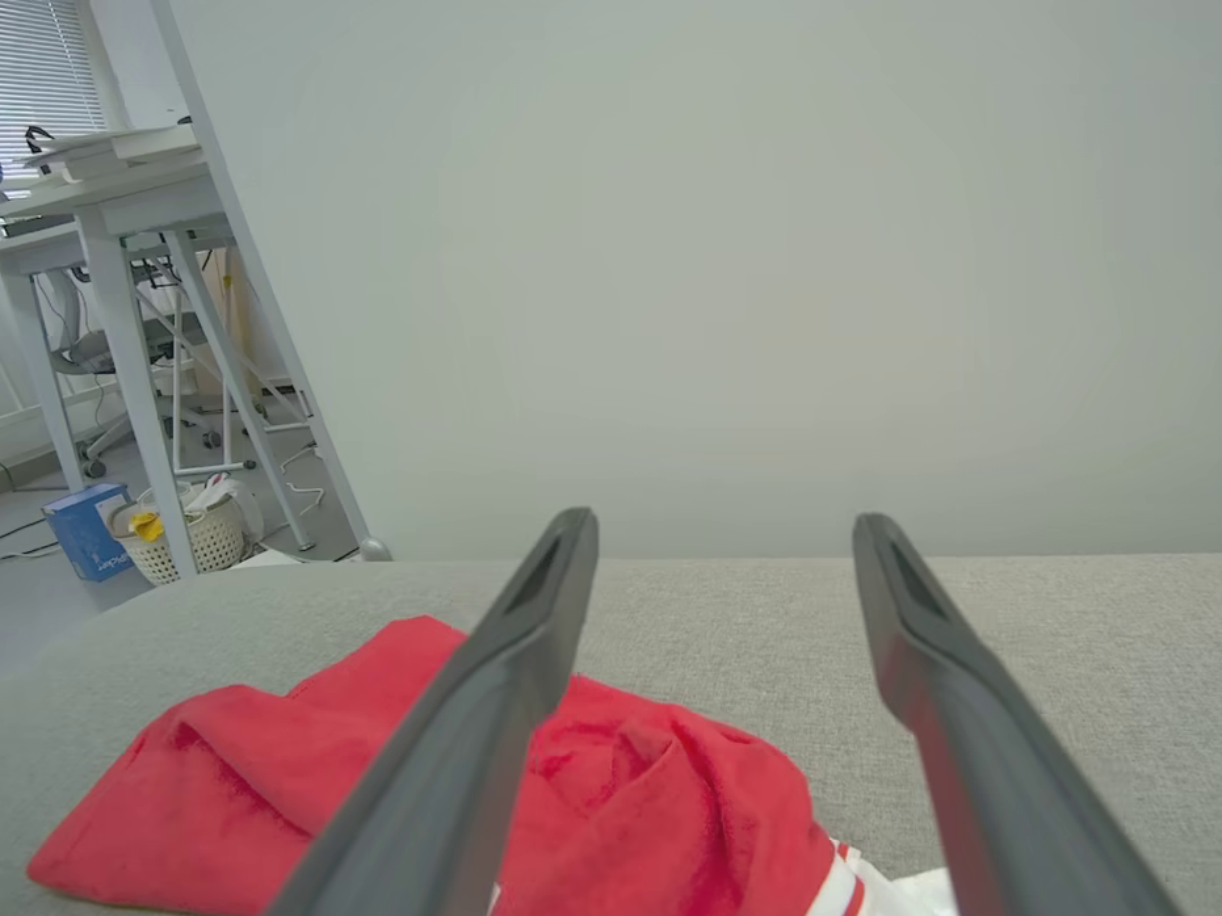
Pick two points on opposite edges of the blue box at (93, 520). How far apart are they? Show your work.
Real size ≈ 19.8 cm
Endpoints: (81, 491), (116, 575)
Size in the image = √((116 − 81)² + (575 − 491)²) = 91 px
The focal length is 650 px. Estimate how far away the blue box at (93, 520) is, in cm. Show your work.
Depth = focal length × real size ÷ size in the image = 650 × 19.8 ÷ 91 = 141.4 cm
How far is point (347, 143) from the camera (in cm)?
59.8
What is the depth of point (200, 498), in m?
1.350
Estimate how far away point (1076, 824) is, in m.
0.058
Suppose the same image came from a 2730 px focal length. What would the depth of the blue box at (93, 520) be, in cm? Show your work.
Depth = focal length × real size ÷ size in the image = 2730 × 19.8 ÷ 91 = 594.0 cm
